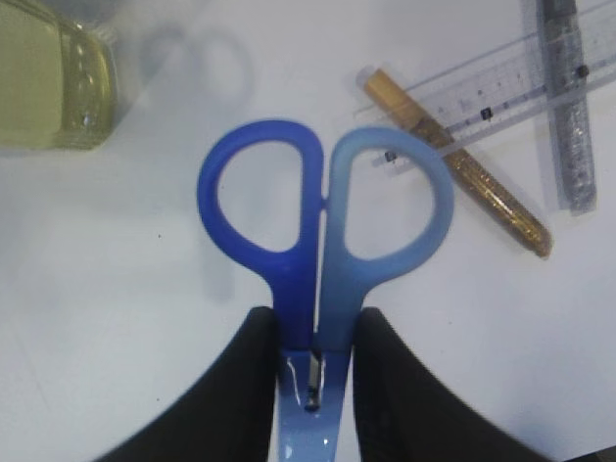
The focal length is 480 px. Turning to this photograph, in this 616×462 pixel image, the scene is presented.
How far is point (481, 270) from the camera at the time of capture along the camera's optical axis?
262 millimetres

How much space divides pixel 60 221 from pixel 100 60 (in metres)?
0.085

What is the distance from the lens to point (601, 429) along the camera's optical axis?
28.2 cm

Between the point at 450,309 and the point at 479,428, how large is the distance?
20.1cm

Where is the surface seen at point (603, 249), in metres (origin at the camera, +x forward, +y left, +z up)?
(0.262, -0.159, -0.010)

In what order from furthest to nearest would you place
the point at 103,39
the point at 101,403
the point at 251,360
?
1. the point at 101,403
2. the point at 103,39
3. the point at 251,360

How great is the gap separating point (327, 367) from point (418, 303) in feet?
0.515

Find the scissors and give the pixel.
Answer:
[320, 232]

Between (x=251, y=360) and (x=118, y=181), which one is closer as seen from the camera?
(x=251, y=360)

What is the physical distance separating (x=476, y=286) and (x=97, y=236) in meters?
0.203

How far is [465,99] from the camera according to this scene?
0.802ft

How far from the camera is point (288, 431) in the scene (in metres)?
0.125

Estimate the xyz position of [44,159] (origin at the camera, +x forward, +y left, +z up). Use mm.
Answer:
(243, 133, 36)

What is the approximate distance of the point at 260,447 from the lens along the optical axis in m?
0.091

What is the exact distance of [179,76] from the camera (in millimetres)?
238

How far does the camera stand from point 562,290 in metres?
0.266

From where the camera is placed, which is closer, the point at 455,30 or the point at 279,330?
the point at 279,330

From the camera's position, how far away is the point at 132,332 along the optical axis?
26.2 cm
